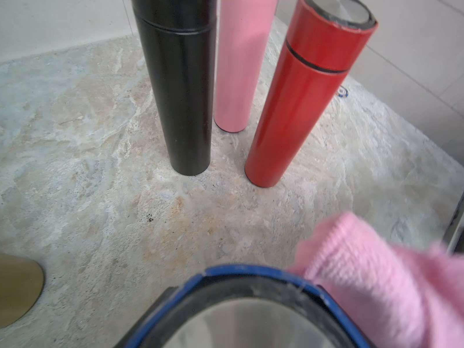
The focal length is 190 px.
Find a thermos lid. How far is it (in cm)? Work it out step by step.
Location: (172, 15)
Endpoints: (136, 15), (215, 15)
Size in the image = 215 - 136 = 79 px
Actual size: about 5.6 cm
Depth = focal length * actual size / size in the image = 190 * 5.6 / 79 = 13.5 cm
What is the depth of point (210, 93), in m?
0.20
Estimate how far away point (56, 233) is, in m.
0.24
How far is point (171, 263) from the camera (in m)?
0.24
